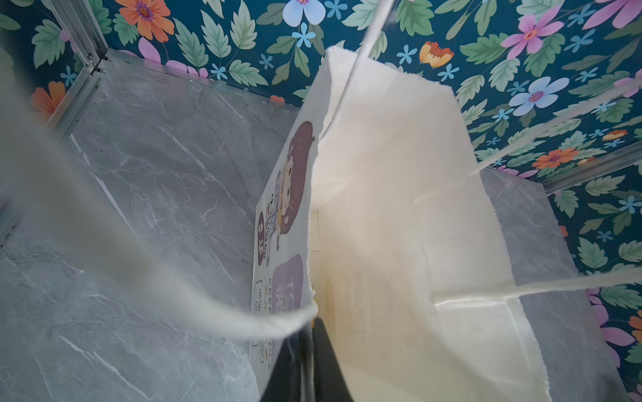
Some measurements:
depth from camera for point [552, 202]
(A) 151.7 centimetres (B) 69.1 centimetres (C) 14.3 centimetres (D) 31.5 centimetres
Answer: (B) 69.1 centimetres
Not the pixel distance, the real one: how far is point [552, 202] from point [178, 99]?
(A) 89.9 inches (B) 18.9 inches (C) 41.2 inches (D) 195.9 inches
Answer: (C) 41.2 inches
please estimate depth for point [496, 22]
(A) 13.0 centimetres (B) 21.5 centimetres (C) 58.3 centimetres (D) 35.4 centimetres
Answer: (D) 35.4 centimetres
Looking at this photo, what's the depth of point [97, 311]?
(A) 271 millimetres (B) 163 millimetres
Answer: (A) 271 millimetres
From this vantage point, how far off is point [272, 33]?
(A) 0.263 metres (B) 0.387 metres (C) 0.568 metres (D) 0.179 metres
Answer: (B) 0.387 metres
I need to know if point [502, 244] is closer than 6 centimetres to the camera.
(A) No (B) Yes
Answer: (A) No
